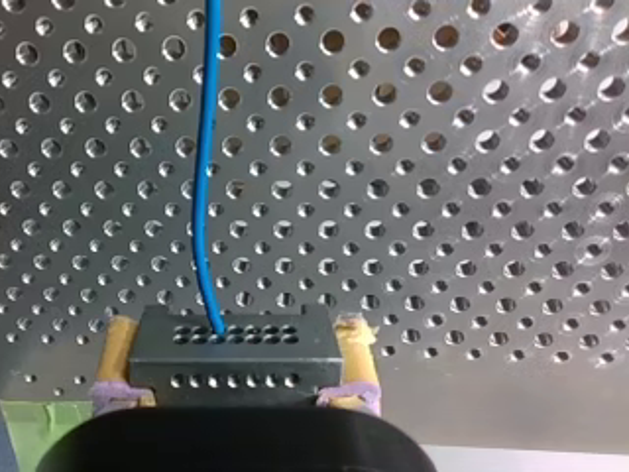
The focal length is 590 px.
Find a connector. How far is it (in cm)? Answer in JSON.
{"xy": [234, 358], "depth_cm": 10.7}
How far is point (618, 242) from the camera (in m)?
0.246
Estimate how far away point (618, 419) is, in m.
0.298
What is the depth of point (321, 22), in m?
0.214
